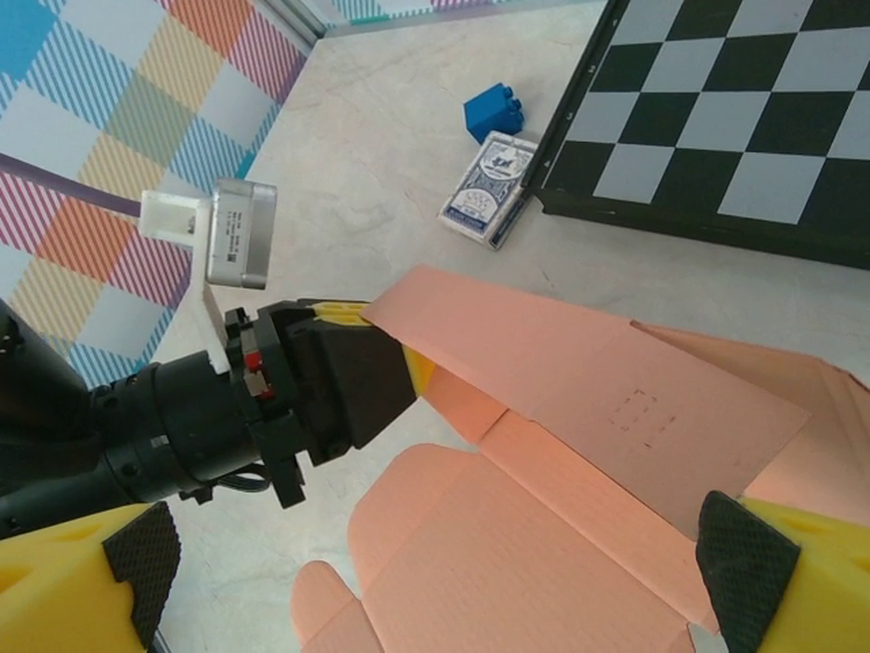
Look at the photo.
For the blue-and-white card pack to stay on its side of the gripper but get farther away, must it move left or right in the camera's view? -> right
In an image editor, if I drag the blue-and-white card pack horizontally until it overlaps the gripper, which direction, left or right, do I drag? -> left
